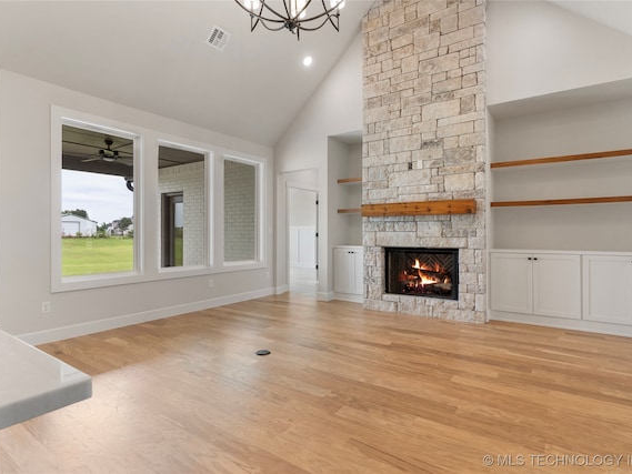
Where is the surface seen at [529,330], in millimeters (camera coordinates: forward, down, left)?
(4072, 1084, -2481)

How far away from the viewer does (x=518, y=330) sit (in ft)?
13.4

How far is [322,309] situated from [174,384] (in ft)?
9.22

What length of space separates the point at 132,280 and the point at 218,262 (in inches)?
52.0

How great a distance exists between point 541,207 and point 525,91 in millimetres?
1506

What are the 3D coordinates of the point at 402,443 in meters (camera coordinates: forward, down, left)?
(1.93, 1.12, -0.47)

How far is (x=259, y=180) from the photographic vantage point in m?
6.56

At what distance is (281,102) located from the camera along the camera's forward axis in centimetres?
594

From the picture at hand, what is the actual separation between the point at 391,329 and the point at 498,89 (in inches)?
127

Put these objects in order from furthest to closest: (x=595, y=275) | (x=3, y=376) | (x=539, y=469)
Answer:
(x=595, y=275), (x=539, y=469), (x=3, y=376)

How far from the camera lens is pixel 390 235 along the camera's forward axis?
517 cm

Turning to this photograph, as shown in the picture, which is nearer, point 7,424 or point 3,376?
point 7,424

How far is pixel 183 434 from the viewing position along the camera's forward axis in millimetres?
2071

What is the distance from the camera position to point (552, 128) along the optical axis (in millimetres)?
4600

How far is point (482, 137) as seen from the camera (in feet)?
14.4

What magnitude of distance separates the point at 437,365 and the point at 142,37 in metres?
4.52

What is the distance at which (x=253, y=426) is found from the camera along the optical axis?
2.13 meters

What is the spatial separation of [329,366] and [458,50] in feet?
13.7

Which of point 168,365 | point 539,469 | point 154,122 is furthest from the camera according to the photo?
point 154,122

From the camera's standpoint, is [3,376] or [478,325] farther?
[478,325]

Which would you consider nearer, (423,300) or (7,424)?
(7,424)

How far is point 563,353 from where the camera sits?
3274 mm

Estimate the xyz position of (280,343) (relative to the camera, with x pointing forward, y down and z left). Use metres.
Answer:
(3.67, 1.08, 0.36)
